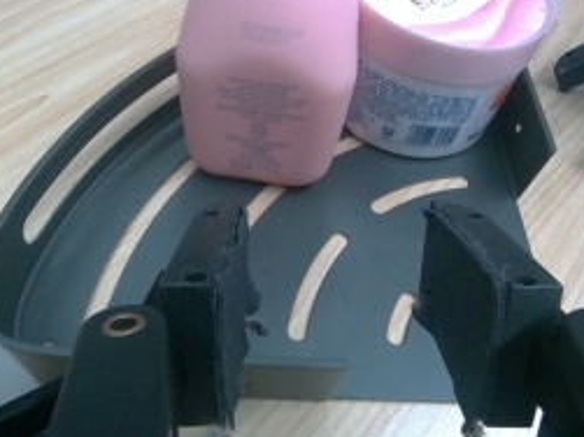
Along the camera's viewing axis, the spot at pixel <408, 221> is 0.241 m out.
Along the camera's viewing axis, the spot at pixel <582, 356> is 0.063 m out.
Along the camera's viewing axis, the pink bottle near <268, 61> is 0.178 m out.
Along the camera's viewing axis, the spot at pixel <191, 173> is 0.243 m out.
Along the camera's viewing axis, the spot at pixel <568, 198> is 0.262 m out.
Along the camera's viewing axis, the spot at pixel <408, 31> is 0.208 m out.
